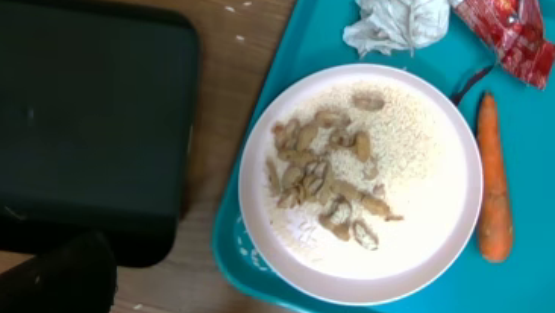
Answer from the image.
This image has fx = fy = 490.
Give me the depth of the teal tray near (498, 309). Use cm. Just the number.
41
teleop check: sideways distance from claw to the teal tray near (498, 309) in cm? Just the number. Positive means right.
+12
Compute the up-down displacement of the plate near (351, 290) from the gripper's pointing axis in the tool frame. Use cm. Just the number. Positive means down.
+24
Seen from my wrist camera, is the teal tray near (498, 309) above or below my line, and how far in cm? Just the number. Use signs: + is down.
+27
Determine the axial distance between the fingertips and the plate near (351, 290). Use cm. Just the number.
20
